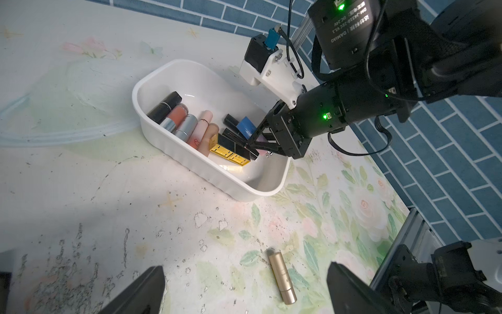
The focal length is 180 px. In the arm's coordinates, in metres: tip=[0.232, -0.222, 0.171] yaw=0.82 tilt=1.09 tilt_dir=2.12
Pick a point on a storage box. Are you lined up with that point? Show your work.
Storage box: at (217, 178)
Spot straight below the gripper: (185, 277)
Offset right in the picture ≈ 0.018 m
Offset up in the picture ≈ 0.118 m
Picture right, in the arm's axes = (cos(yaw), sin(yaw)) = (cos(0.82), sin(0.82)) = (0.682, 0.731)
Picture up, in the arm's axes = (-sin(yaw), cos(yaw)) = (-0.731, 0.682)
Move = offset right × picture right + offset up × picture up = 0.018 × (0.682, 0.731) + 0.118 × (-0.731, 0.682) = (-0.074, 0.094) m
New position = tip + move = (0.232, -0.222) + (-0.074, 0.094) = (0.158, -0.128) m
Length of the move = √((-0.074)² + 0.094²) = 0.120 m
Lined up (within 0.02 m)? 0.120 ≥ 0.02, so no
